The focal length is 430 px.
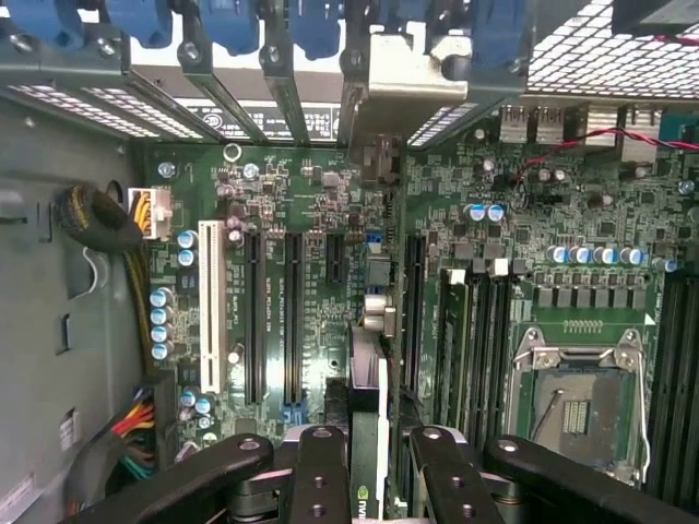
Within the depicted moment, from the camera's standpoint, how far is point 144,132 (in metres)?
0.185

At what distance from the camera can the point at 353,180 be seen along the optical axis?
0.218 meters

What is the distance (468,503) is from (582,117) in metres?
0.184

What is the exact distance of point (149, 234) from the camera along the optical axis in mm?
195

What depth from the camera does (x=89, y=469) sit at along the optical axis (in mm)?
166

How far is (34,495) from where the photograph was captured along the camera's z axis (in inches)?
5.82

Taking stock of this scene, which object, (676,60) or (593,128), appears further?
(593,128)

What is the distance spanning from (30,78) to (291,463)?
11.8 centimetres

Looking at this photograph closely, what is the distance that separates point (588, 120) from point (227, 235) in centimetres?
17.7

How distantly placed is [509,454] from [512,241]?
14.9cm

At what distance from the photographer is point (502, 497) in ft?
0.307

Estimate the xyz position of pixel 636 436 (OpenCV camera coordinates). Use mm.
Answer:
(162, 96, 240)

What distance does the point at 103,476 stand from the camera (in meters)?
0.167

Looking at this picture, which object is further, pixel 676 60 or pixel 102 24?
pixel 676 60

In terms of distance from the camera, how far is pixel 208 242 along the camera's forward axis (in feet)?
0.677

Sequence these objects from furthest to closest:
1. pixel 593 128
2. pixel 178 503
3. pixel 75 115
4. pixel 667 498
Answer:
pixel 667 498 → pixel 593 128 → pixel 75 115 → pixel 178 503

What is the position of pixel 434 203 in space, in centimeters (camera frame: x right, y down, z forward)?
(4.4, -3.3, 22.1)

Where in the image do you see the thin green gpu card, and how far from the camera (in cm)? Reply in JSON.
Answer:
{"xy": [370, 414], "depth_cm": 12.8}
